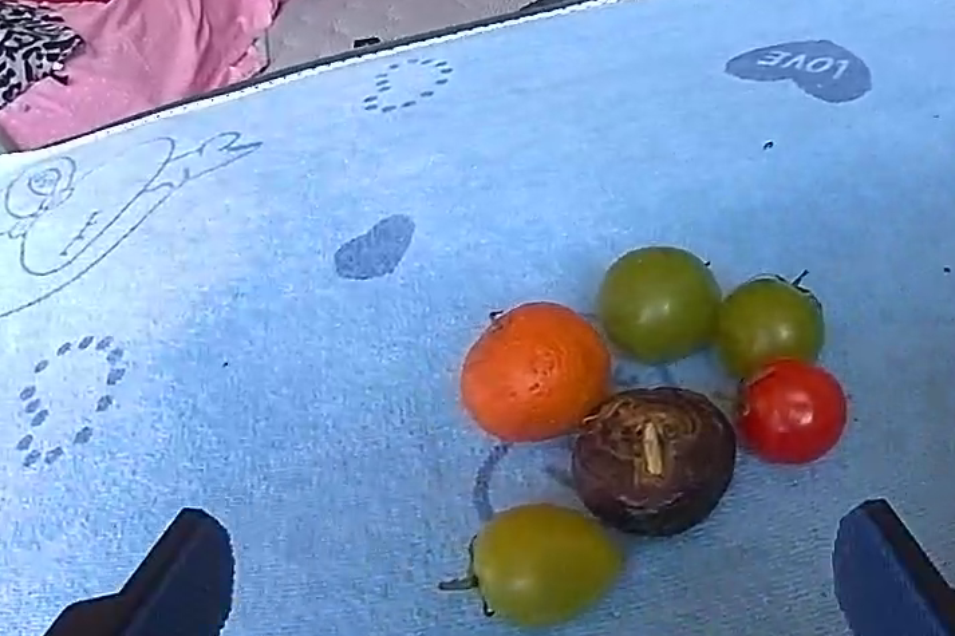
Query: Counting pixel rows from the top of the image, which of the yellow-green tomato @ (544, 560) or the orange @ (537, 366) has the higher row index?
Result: The yellow-green tomato.
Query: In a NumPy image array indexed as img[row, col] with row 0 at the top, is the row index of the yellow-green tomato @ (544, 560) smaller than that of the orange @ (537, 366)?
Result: No.
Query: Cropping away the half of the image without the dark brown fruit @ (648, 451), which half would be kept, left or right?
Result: Right.
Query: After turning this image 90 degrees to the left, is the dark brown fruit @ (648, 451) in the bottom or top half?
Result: Top.
